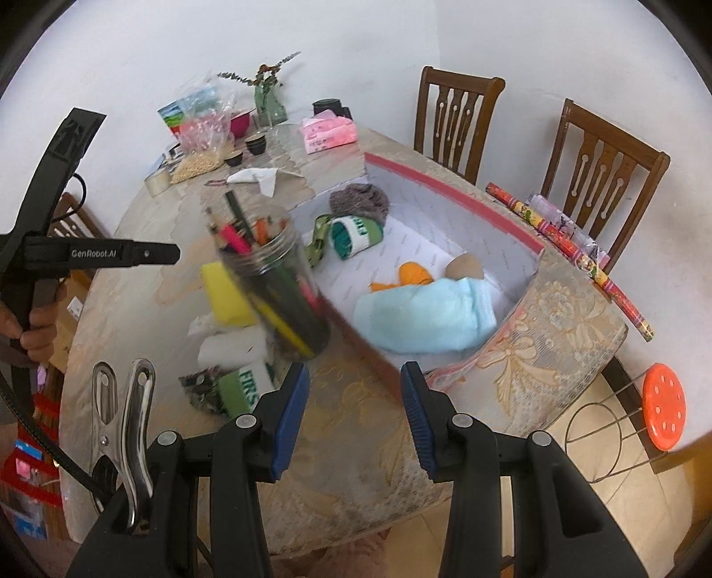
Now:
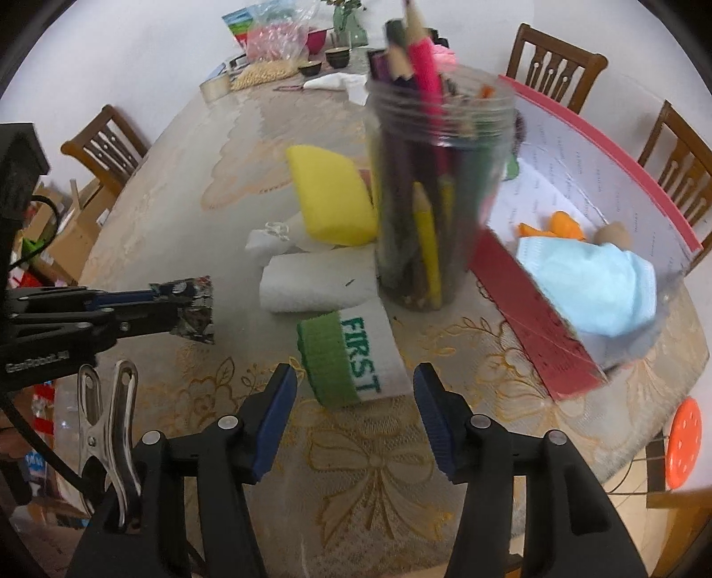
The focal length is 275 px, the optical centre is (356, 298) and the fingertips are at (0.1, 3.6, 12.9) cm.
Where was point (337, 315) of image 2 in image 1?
[238, 371]
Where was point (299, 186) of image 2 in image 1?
[209, 292]
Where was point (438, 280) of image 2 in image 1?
[301, 341]
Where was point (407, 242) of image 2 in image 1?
[267, 323]
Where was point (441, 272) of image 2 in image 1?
[299, 336]
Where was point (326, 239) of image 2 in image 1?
[235, 324]
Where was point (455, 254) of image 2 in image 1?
[299, 323]
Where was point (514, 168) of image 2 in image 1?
[377, 234]
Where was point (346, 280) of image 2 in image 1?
[248, 348]
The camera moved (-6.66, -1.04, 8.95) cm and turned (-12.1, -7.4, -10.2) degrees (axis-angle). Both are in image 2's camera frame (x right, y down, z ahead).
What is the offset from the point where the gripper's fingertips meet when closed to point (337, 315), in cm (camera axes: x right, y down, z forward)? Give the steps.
In image 1: (238, 371)
Lens distortion: too large to triangulate
Estimated depth ≈ 14.9 cm
Right of the camera = (x - centre x) · depth / focal length = (337 - 356) · 14.9 / 275 = -1.0 cm
Down from the camera = (y - centre y) · depth / focal length = (315 - 298) · 14.9 / 275 = 0.9 cm
From the fingertips = (right, down, depth) - fingertips = (-1.0, 0.9, 14.9) - (0.1, 3.6, 12.9) = (-1.1, -2.7, 2.0) cm
Between the fingers? no
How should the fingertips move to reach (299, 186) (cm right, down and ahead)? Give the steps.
In image 1: (209, 292)
Lens distortion: too large to triangulate
Estimated depth ≈ 14.8 cm
Right of the camera ≈ -3.3 cm
Down from the camera ≈ -6.6 cm
From the fingertips = (right, down, depth) - fingertips = (-3.3, -6.6, 14.8) - (0.1, 3.6, 12.9) = (-3.4, -10.2, 1.9) cm
Between the fingers? no
